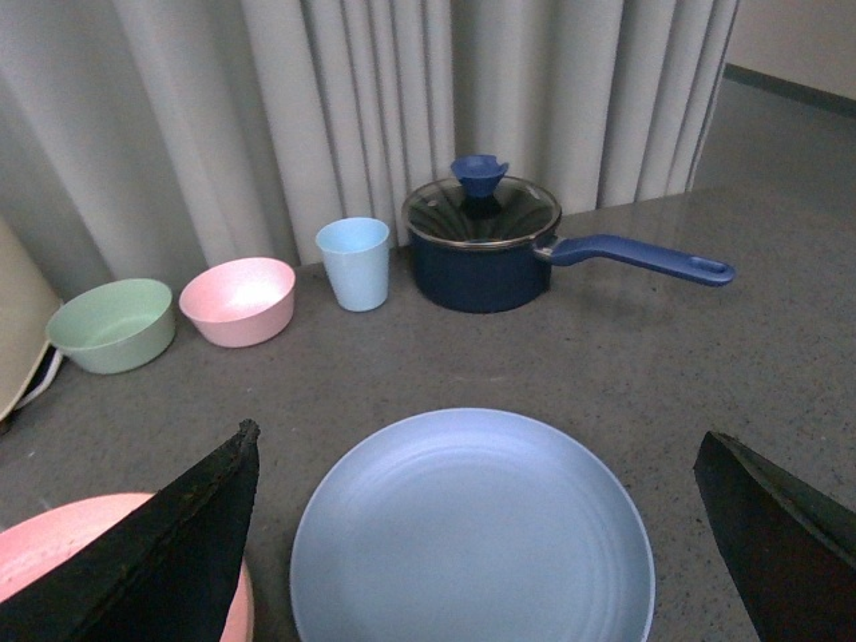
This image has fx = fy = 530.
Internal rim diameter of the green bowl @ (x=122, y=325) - 11.3 centimeters
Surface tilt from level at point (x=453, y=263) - 87 deg
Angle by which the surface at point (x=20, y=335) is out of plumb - 5 deg
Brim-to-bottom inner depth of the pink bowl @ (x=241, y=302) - 4.2 centimeters
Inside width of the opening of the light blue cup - 7.5 centimeters
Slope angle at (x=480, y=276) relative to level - 87 deg
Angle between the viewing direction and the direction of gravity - 53 deg
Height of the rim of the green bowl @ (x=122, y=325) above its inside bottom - 3.7 centimeters
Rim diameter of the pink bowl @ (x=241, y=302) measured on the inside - 11.0 centimeters
